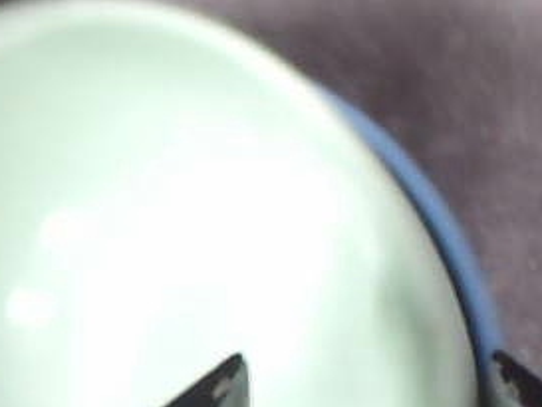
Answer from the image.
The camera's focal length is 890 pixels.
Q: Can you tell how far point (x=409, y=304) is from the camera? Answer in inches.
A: 5.7
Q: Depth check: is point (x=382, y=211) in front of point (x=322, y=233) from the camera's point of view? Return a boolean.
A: true
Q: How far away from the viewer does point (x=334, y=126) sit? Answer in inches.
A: 5.8
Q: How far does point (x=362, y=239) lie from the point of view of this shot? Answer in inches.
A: 6.6
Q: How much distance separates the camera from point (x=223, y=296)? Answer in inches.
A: 7.6
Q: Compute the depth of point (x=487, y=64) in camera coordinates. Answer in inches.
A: 7.9
